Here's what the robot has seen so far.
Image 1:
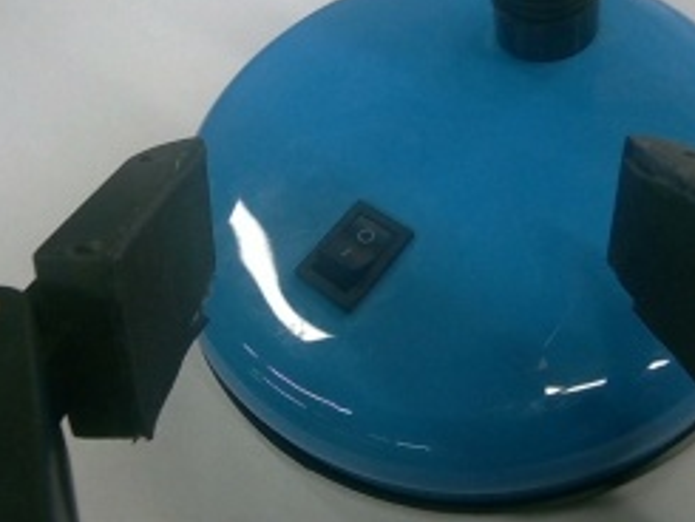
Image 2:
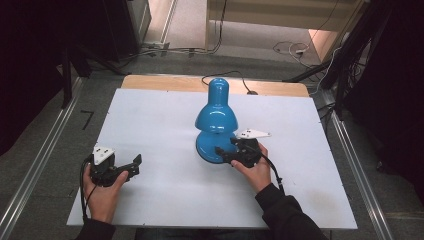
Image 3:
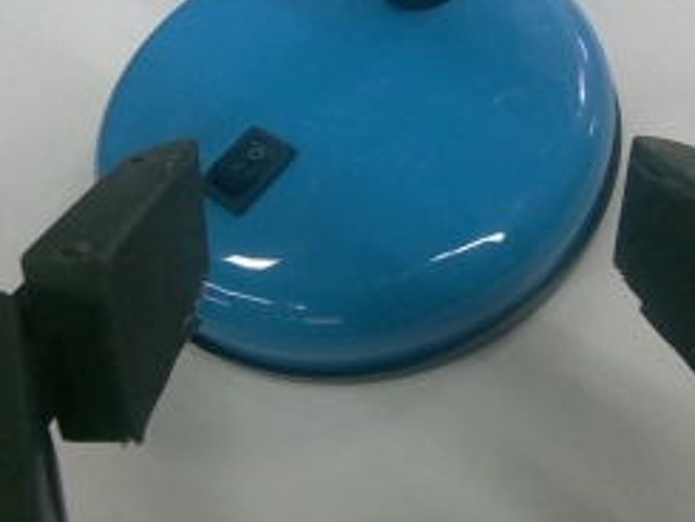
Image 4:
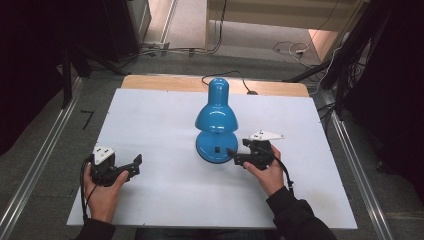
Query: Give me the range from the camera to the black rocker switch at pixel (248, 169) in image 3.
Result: 14.7 cm
